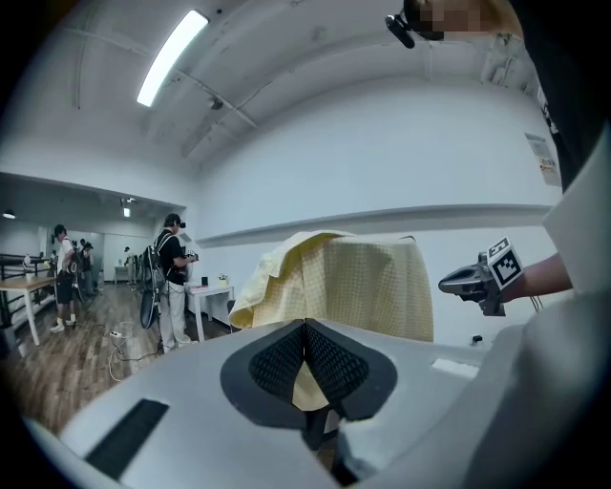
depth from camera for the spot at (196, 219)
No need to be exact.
2.4 metres

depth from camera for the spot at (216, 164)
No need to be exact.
2.2 metres

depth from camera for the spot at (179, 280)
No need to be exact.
1.3 metres

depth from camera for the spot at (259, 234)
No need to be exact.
1.7 metres

